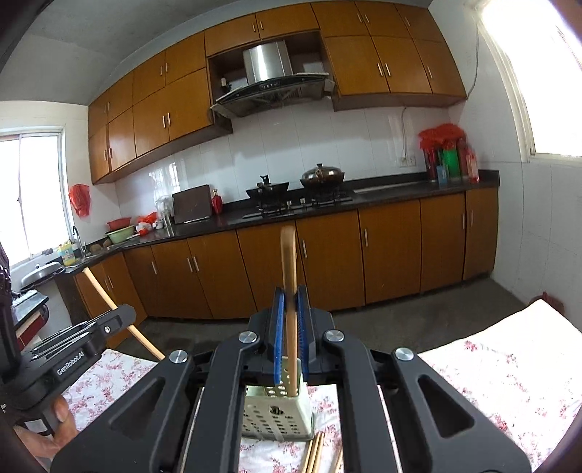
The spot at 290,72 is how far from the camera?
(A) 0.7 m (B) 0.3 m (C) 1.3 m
(C)
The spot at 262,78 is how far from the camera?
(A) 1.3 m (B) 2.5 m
(A)
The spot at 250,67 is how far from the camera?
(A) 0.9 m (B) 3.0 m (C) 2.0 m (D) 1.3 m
(D)
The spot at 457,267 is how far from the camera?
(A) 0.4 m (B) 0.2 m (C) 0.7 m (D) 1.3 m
(D)
